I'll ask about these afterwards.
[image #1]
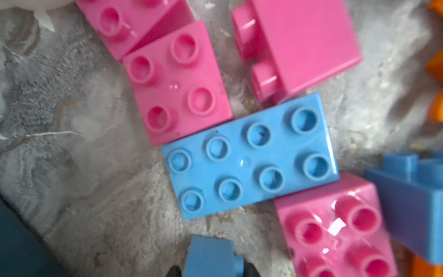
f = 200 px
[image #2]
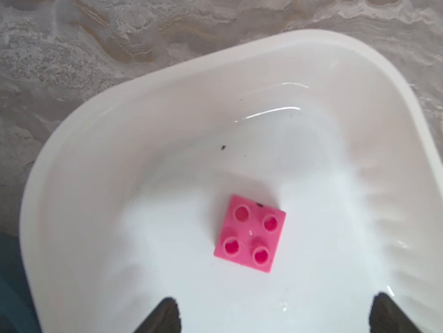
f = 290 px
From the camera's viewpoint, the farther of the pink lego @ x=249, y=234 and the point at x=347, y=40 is the pink lego @ x=249, y=234.
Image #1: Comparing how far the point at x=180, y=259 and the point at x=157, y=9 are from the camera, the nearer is the point at x=157, y=9.
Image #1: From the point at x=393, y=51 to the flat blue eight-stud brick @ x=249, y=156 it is 6 centimeters.
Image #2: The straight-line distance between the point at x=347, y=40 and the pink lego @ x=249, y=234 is 10 centimeters.
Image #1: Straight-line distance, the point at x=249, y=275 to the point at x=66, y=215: 10 centimeters.
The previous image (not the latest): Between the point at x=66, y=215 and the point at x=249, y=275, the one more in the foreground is the point at x=249, y=275.
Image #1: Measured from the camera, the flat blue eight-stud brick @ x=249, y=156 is 8 centimeters away.
